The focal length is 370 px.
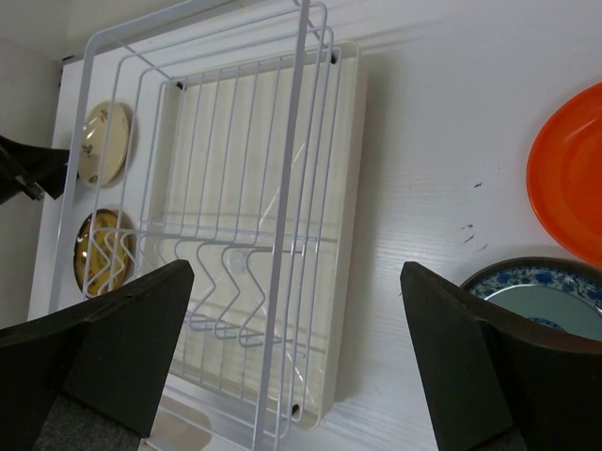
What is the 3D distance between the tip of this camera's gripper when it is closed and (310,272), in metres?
0.238

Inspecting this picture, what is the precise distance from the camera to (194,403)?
0.379m

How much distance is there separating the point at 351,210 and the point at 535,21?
0.232m

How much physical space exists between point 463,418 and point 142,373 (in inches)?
3.50

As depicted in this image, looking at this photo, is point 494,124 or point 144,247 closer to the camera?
point 494,124

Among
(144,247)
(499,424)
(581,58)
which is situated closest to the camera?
(499,424)

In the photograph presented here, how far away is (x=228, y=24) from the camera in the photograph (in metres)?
0.516

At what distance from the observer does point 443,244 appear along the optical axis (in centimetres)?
33.9

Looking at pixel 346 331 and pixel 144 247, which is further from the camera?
pixel 144 247

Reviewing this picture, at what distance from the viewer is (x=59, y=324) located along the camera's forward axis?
8.1 cm

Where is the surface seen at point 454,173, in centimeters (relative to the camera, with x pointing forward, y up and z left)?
(34.1, 4.6, -13.5)

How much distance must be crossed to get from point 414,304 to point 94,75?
775 mm

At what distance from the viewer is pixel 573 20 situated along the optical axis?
0.304m

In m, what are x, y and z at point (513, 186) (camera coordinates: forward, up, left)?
(0.315, 0.031, -0.175)

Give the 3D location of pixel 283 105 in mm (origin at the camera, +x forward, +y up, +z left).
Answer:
(422, 134, 29)

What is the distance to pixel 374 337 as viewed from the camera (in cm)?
36.4

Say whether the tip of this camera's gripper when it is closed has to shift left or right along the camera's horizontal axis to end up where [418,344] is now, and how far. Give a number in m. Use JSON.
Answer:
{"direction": "right", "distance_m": 0.043}

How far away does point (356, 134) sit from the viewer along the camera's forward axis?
366 mm

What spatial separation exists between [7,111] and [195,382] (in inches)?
27.30

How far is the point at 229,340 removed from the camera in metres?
0.432

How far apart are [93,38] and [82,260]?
372 mm

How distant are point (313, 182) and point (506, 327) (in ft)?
1.044

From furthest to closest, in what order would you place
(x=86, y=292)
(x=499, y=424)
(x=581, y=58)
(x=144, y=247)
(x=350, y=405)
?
(x=86, y=292) > (x=144, y=247) > (x=350, y=405) > (x=581, y=58) > (x=499, y=424)

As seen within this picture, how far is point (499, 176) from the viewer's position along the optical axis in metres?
0.321

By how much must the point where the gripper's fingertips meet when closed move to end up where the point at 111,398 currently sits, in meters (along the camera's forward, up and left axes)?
(-0.058, -0.025, 0.043)

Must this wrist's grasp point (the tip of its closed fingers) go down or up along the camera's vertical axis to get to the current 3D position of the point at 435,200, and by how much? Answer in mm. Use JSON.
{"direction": "up", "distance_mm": 40}
